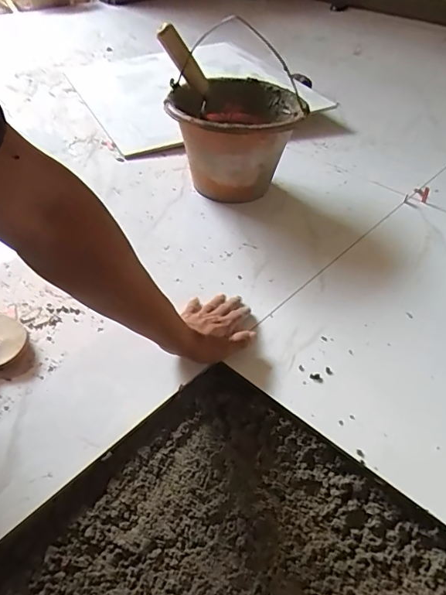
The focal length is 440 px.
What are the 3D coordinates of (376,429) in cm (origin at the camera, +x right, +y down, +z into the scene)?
(18.2, 15.7, 51.5)

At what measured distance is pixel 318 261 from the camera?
2.498ft

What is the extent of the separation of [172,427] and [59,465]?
13.5 cm

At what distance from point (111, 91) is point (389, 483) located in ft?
4.340

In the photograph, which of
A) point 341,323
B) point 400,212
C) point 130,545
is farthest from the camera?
point 400,212

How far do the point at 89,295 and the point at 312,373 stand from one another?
311 millimetres

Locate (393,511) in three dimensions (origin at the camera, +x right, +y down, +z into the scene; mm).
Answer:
(187, 235, 471)

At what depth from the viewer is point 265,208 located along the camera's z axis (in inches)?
35.27

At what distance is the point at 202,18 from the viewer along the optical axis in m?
2.291

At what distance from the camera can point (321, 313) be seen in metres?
0.666

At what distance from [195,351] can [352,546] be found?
10.49 inches

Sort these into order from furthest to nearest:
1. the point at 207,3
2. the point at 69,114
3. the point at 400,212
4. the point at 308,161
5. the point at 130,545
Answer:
the point at 207,3 → the point at 69,114 → the point at 308,161 → the point at 400,212 → the point at 130,545

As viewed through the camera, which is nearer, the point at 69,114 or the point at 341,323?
the point at 341,323

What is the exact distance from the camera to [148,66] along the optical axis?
147.8 cm

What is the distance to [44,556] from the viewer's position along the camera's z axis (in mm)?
408

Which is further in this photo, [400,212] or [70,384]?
[400,212]

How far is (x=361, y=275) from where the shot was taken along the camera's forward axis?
75.7 cm

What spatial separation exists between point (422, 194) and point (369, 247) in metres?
0.256

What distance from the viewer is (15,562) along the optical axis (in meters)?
0.401

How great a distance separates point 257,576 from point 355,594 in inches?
3.80

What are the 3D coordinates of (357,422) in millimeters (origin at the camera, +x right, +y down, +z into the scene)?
(162, 150, 523)

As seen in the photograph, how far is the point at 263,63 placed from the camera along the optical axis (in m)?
1.539

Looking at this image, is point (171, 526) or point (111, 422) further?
point (111, 422)
